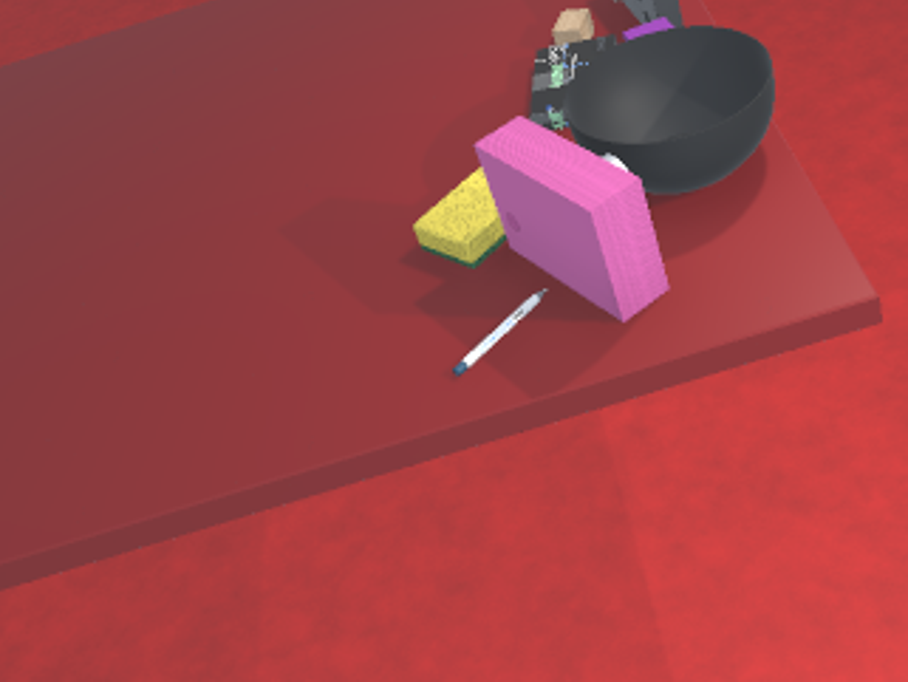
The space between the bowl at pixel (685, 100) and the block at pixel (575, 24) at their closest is 17.2 cm.
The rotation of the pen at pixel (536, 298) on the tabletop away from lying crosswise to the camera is 44 degrees.
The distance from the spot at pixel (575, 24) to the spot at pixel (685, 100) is 21.3 cm.
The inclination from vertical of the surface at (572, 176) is 90 degrees.
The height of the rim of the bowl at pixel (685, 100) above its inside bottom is 8.5 cm.
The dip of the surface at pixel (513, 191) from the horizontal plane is 90 degrees.
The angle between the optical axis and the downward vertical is 51 degrees.
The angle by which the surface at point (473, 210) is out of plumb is 89 degrees.
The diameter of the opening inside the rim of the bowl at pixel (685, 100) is 17.8 cm.
